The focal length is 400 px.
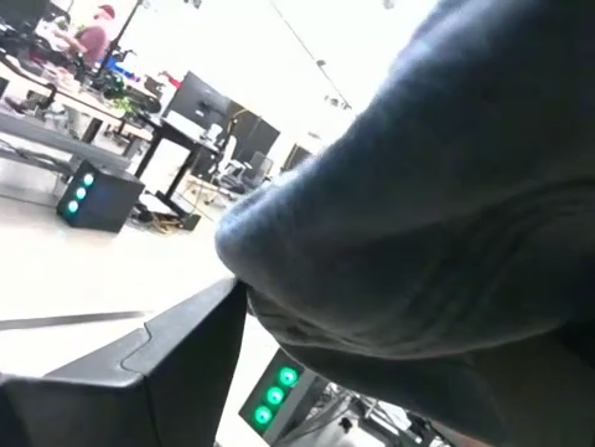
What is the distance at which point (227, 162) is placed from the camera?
16.154ft

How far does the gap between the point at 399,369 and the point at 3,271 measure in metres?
2.762

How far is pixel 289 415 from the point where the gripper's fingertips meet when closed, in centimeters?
197.2

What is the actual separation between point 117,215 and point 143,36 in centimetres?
174.7

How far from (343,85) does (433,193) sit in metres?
5.289

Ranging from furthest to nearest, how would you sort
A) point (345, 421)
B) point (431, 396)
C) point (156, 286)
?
1. point (156, 286)
2. point (345, 421)
3. point (431, 396)

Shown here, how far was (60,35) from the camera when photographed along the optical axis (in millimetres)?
3184

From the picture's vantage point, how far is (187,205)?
5.075 meters

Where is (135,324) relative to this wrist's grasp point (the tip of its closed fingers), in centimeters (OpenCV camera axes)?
(-101.6, 60.7, 244.1)

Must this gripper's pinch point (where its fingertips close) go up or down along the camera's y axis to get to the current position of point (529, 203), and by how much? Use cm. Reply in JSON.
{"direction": "up", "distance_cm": 2.3}

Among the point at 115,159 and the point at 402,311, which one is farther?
the point at 115,159

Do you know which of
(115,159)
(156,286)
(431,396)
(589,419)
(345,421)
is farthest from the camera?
(115,159)

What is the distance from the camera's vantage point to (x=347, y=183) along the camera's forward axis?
0.067 metres

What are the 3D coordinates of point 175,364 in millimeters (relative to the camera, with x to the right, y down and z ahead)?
(-19, 23, 65)

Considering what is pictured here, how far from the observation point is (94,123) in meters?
3.595

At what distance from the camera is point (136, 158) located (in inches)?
162.97

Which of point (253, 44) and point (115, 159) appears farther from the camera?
point (253, 44)

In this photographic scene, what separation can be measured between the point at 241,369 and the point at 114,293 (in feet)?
3.220

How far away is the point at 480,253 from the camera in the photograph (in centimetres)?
6.5

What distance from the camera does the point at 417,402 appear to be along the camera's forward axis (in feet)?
0.316

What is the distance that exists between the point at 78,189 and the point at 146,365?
3.694m

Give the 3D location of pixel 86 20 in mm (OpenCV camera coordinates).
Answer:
(-1726, -1662, 3405)

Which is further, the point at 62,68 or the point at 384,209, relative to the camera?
the point at 62,68

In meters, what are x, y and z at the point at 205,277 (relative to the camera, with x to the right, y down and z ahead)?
(-0.866, 0.512, 3.868)

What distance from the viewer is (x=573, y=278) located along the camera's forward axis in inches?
2.50

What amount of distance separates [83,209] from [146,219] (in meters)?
1.029

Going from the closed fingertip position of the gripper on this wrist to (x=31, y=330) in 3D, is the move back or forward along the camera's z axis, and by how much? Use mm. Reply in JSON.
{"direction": "forward", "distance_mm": 1888}
